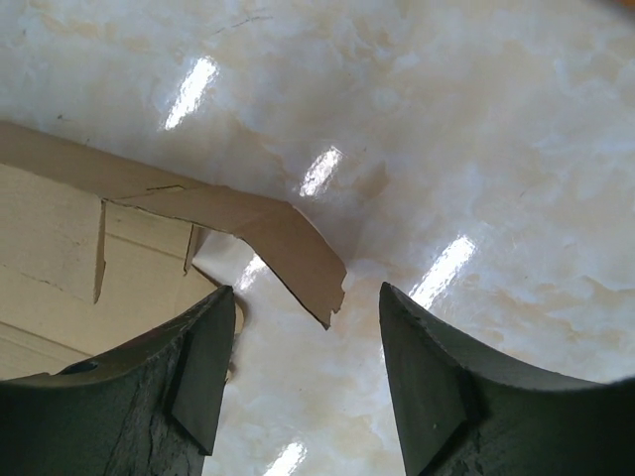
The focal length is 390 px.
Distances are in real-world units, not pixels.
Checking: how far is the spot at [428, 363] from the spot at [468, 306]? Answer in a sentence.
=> It's about 14.5 cm.
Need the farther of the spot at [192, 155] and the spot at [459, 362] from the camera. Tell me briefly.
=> Farther: the spot at [192, 155]
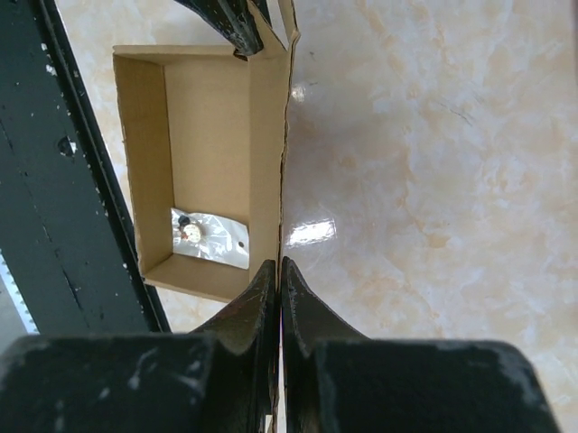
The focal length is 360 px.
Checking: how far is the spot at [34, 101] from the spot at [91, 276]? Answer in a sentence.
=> It's about 16.7 cm.
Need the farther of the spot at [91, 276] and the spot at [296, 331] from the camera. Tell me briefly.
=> Farther: the spot at [91, 276]
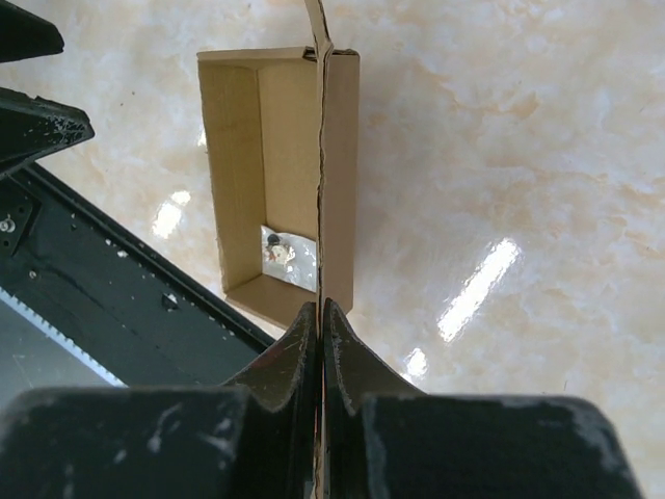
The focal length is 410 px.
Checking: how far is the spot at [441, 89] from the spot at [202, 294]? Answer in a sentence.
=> It's about 27.3 cm.
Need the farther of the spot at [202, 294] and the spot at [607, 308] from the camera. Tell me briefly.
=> Farther: the spot at [202, 294]
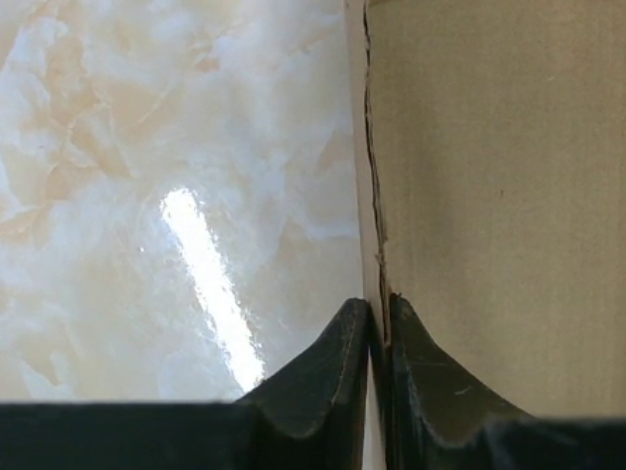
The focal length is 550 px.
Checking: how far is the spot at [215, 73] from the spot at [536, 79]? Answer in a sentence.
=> It's about 9.4 cm.
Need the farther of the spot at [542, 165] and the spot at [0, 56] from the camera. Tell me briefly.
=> Farther: the spot at [0, 56]
